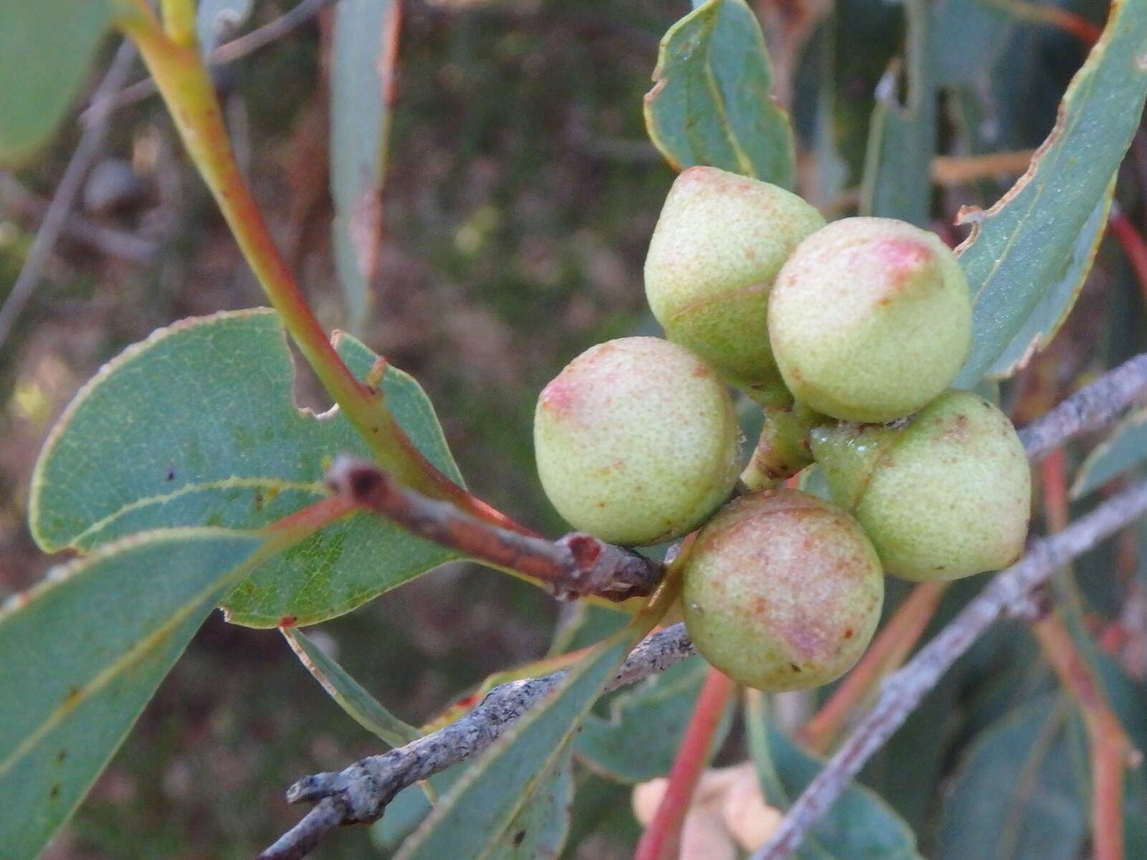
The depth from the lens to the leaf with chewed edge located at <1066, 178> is 0.159 m.
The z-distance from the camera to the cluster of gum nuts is 0.144 m.
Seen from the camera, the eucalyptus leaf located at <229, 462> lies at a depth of 0.148 m.
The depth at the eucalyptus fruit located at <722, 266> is 0.149 m.
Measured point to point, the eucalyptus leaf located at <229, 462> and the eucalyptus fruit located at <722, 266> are 0.039 m apart.
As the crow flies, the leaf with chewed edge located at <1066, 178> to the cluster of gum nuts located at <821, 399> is 0.031 m.
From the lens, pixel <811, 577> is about 0.141 m away.
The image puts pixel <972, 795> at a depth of 0.280 m.
